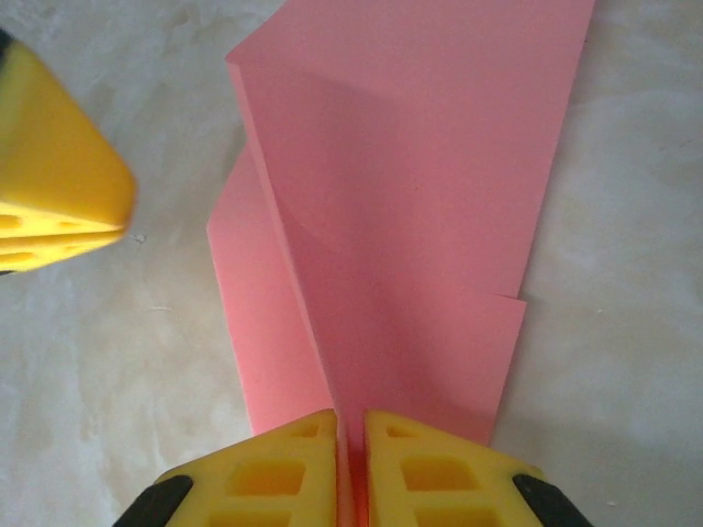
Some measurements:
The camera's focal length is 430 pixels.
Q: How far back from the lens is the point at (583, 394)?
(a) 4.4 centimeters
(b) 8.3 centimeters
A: (b)
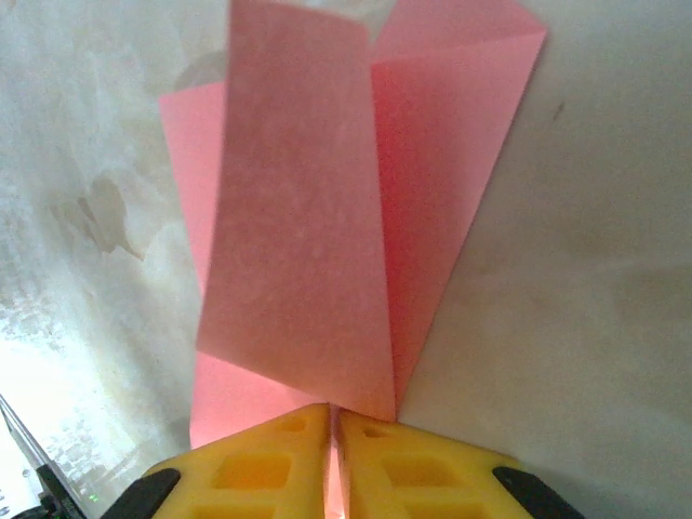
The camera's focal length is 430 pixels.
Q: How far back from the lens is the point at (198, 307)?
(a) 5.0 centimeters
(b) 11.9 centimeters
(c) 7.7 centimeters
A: (b)
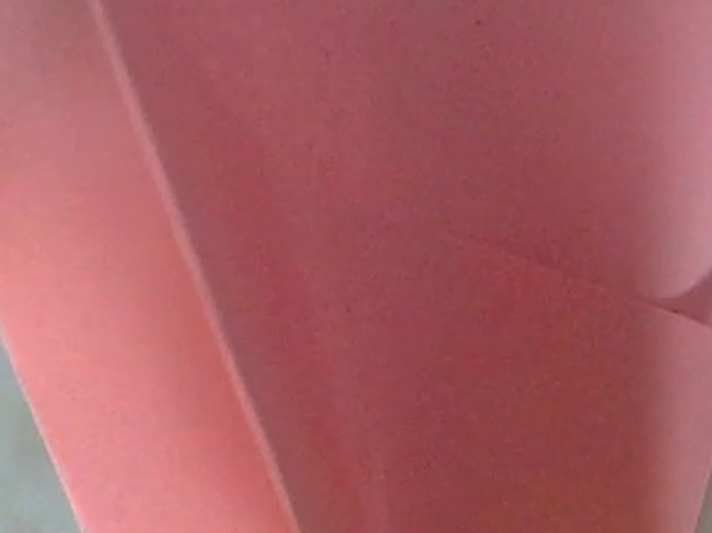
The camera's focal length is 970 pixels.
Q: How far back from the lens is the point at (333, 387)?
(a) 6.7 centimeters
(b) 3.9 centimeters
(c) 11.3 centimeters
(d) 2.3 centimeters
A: (c)
